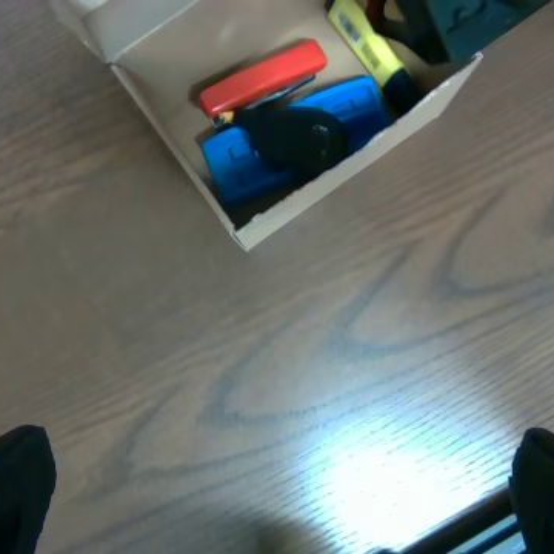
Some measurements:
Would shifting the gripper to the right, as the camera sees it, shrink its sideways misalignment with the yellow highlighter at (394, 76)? yes
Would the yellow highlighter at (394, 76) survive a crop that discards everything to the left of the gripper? yes
